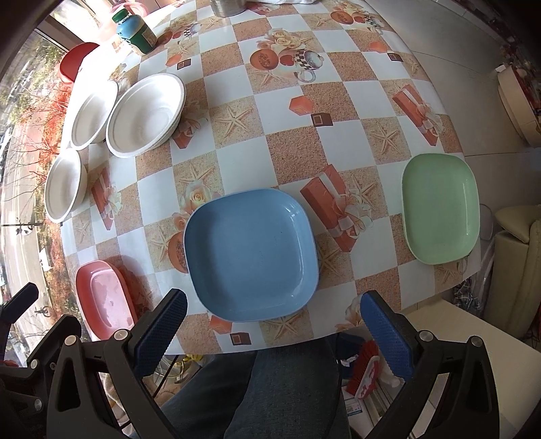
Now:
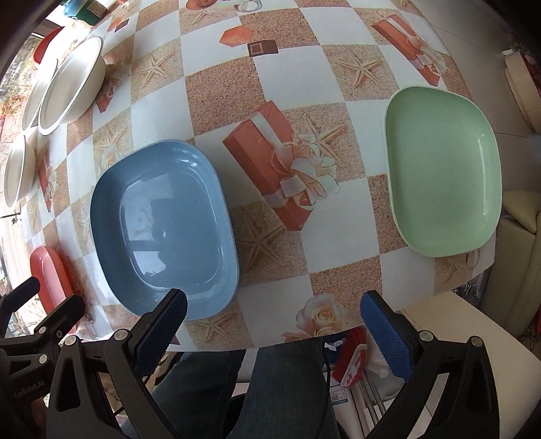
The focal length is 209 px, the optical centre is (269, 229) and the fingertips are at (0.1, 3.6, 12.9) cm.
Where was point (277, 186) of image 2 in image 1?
[336, 223]
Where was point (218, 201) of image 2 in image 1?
[301, 233]
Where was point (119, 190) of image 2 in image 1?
[213, 221]
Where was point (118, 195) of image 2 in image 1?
[212, 225]
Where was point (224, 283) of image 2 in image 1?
[300, 290]
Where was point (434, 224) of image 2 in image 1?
[433, 243]
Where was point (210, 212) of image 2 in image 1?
[296, 241]
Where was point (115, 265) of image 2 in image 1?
[205, 281]
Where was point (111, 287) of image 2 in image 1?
[201, 300]
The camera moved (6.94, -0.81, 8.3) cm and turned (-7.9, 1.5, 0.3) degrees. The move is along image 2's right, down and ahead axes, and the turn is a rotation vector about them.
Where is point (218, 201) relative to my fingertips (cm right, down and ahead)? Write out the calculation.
Same point in image 1: (301, 233)
Lens distortion: small
Without the rotation = (301, 233) rotated by (7.9, -1.5, -0.3) degrees = (296, 204)
Disparity in x = 296 − 218 = 78 px
Pixels from centre = 296 − 269 = 27 px
Depth = (focal length × move right − pixels from centre × move ahead) ÷ disparity = (209 × 6.94 − 27 × 8.3) ÷ 78 = (1450.46 − 224.1) ÷ 78 = 1226.36 ÷ 78 = 15.7 cm
Right of the camera = (x − centre x) × depth ÷ focal length = (218 − 269) × 15.7 ÷ 209 = -3.8 cm
Down from the camera = (y − centre y) × depth ÷ focal length = (201 − 229) × 15.7 ÷ 209 = -2.1 cm
Offset = (right, down, depth) − fingertips = (-3.8, -2.1, 15.7) − (0.1, 3.6, 12.9) = (-3.9, -5.7, 2.8) cm
Between the fingers? no
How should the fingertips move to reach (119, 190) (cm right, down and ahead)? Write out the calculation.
Same point in image 1: (213, 221)
Lens distortion: too large to triangulate
Depth ≈ 16.6 cm
Right of the camera ≈ -14.9 cm
Down from the camera ≈ -3.9 cm
Offset = (right, down, depth) − fingertips = (-14.9, -3.9, 16.6) − (0.1, 3.6, 12.9) = (-15.0, -7.5, 3.7) cm
Between the fingers? no
